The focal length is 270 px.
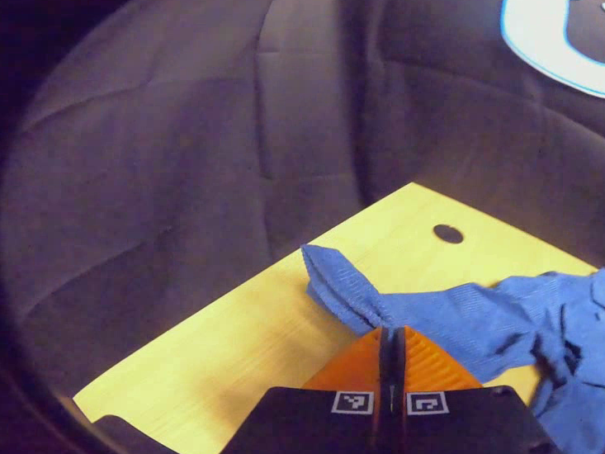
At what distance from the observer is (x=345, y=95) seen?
0.52 metres

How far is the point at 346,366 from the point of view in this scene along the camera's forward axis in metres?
0.10

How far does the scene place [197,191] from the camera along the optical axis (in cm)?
52.7

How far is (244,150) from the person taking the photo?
546mm

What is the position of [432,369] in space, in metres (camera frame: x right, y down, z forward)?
(0.049, 0.068, 0.084)

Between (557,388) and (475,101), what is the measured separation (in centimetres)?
49.4

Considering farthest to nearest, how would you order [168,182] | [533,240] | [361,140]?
[361,140]
[168,182]
[533,240]

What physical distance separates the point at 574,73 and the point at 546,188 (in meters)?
0.25

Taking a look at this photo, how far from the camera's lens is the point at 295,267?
0.31 meters

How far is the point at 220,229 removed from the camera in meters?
0.60

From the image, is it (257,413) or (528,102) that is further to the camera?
(528,102)

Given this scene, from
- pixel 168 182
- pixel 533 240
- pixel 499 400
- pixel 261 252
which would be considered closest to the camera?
pixel 499 400

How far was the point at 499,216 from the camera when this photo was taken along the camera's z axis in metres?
0.40

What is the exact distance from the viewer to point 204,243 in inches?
22.99

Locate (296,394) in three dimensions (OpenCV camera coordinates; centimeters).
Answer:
(-0.8, 6.5, 7.6)

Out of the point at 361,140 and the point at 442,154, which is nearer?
the point at 442,154

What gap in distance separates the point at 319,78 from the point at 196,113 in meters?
0.27

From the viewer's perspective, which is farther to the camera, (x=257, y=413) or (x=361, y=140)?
(x=361, y=140)

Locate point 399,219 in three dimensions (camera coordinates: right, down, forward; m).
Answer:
(0.155, -0.015, 0.405)

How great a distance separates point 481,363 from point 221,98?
612 millimetres

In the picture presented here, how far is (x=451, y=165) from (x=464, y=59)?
0.790 ft

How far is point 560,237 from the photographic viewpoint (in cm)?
31.4

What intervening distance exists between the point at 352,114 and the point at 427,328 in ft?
1.72
